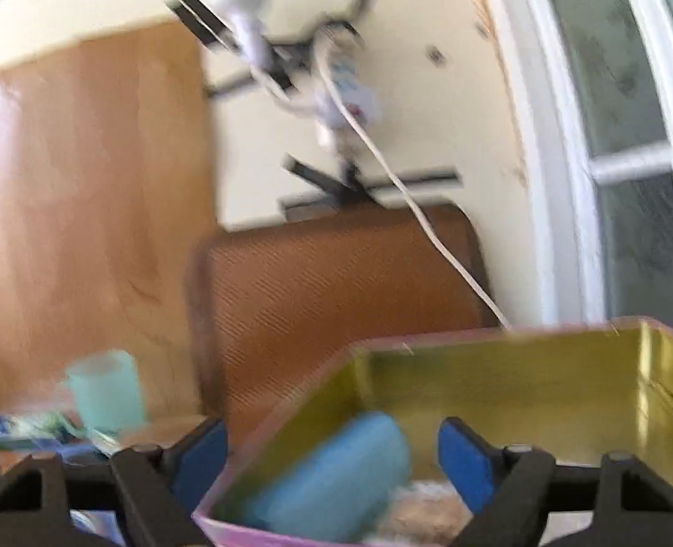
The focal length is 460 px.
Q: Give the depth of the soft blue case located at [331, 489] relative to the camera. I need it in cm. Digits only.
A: 23.8
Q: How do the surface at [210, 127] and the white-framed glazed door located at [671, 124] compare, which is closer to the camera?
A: white-framed glazed door located at [671, 124]
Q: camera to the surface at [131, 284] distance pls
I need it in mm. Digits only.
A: 561
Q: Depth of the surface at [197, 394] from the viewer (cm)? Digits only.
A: 57.3
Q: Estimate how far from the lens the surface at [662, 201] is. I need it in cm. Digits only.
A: 40.3
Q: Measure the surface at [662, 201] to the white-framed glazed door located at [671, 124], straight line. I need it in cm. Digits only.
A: 10.4
